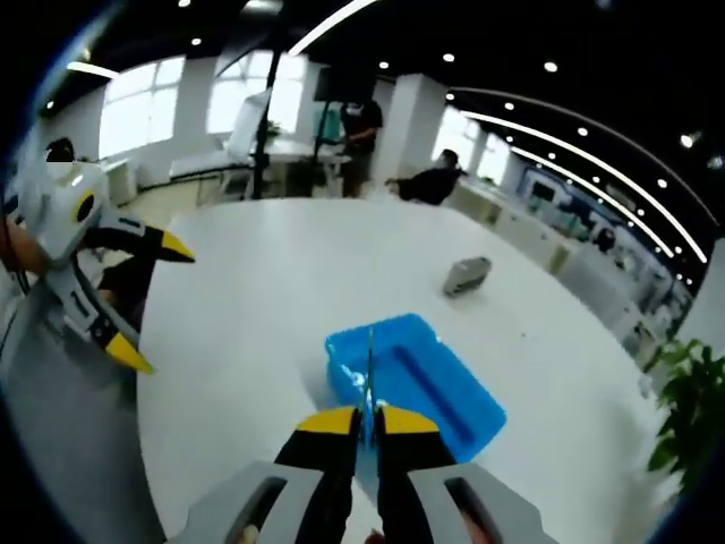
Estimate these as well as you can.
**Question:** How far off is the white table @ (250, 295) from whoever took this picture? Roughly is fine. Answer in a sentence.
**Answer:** The white table @ (250, 295) lies at roughly 32 cm from the camera.

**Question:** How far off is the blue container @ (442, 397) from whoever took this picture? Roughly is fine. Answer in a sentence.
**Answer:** The blue container @ (442, 397) sits 25 cm from the camera.

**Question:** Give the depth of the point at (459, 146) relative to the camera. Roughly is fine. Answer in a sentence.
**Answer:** The point at (459, 146) has a depth from the camera of 430 cm.

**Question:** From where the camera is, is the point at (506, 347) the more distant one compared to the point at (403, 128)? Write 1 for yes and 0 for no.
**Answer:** 0

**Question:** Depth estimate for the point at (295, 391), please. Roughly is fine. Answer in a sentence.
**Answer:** The camera depth at the point at (295, 391) is 23 cm.

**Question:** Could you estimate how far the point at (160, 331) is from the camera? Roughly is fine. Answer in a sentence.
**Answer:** The camera depth at the point at (160, 331) is 22 cm.

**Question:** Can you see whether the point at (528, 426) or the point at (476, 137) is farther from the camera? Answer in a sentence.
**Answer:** Of the point at (528, 426) and the point at (476, 137), the one sitting further away is the point at (476, 137).

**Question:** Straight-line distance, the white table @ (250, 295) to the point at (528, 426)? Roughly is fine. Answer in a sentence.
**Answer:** A string stretched from the white table @ (250, 295) to the point at (528, 426) would measure 43 cm.

